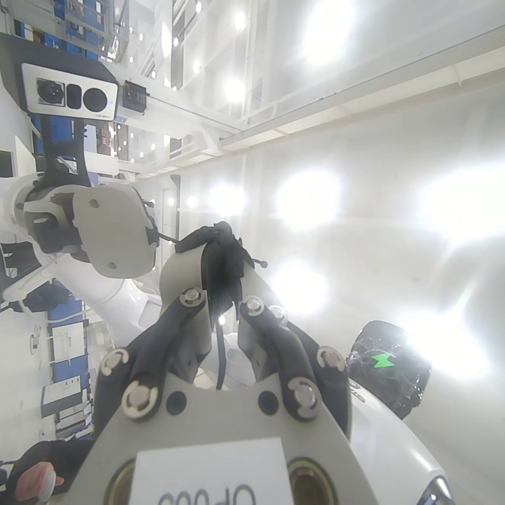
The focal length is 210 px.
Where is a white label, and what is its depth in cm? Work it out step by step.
Location: (247, 472)
Endpoints: (134, 471), (287, 471)
Span in the image = 287 - 134 = 153 px
Actual span: about 3.5 cm
Distance from the camera = focal length * actual span / span in the image = 210 * 3.5 / 153 = 4.8 cm
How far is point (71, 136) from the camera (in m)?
0.201
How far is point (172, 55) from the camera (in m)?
5.385
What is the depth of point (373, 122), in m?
3.367
